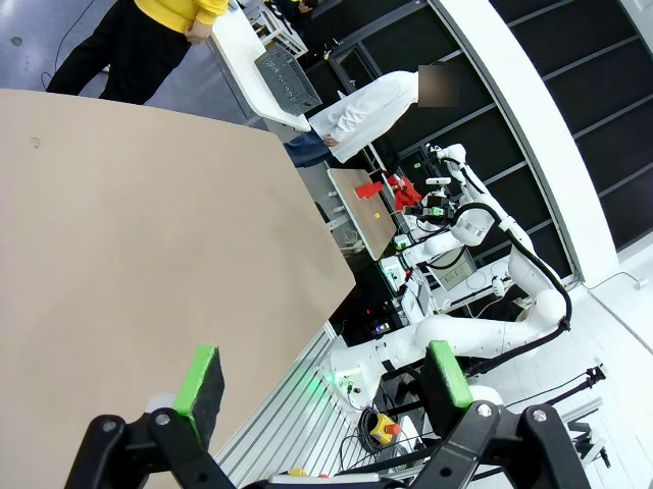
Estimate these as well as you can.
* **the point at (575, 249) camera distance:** 377 cm
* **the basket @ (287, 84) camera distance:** 152 cm
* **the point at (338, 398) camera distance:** 105 cm
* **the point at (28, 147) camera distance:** 36 cm
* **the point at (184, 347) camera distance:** 49 cm
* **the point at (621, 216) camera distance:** 356 cm
